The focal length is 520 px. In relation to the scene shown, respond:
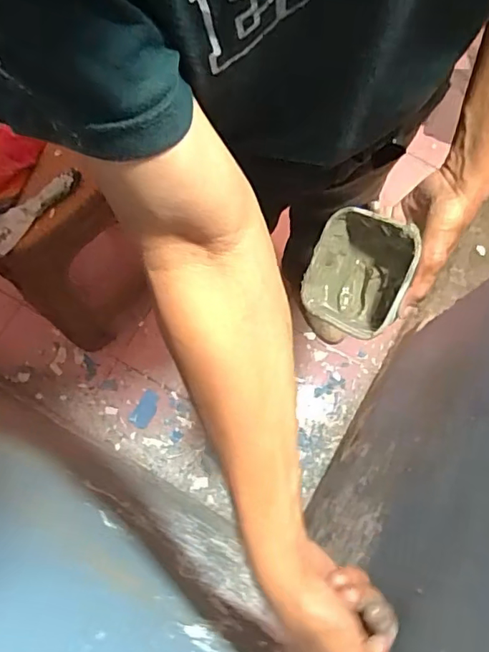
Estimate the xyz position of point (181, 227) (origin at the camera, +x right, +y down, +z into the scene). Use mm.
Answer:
(-37, -58, 315)

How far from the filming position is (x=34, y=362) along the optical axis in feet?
4.30

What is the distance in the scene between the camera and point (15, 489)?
54.3cm

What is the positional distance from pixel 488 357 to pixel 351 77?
34.8cm

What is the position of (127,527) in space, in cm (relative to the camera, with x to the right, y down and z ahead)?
(-14.3, 24.8, 62.1)

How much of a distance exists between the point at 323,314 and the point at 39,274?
0.68 metres

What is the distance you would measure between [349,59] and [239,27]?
0.09 meters

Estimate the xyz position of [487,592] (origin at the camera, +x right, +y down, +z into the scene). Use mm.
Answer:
(154, 169, 312)

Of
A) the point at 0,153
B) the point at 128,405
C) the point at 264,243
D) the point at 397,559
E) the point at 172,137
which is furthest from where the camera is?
the point at 128,405

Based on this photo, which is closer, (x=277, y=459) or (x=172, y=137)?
(x=172, y=137)

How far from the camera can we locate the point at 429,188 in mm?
508

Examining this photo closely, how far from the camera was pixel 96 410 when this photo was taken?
1277 millimetres

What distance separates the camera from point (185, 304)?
337mm

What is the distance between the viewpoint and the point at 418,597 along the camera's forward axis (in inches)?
15.62

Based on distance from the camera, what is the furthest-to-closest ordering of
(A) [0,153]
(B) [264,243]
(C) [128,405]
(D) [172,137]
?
(C) [128,405]
(A) [0,153]
(B) [264,243]
(D) [172,137]

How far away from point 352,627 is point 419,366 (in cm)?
60.6

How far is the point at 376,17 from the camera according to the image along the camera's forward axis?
0.31 meters

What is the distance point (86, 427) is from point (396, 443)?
809mm

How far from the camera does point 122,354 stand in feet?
4.30

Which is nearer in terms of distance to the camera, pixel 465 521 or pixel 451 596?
pixel 451 596

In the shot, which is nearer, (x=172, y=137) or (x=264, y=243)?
(x=172, y=137)

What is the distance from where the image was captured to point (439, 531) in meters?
0.43

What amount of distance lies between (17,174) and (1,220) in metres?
0.08
